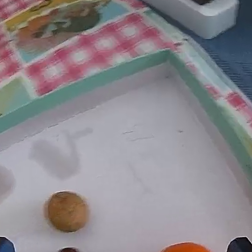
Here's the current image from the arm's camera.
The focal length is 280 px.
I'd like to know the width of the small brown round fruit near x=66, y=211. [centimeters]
2.7 cm
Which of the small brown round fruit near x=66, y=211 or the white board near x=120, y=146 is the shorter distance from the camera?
the small brown round fruit
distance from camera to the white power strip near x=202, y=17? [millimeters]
217 mm
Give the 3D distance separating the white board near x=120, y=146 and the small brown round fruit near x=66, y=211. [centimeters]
6.2 cm
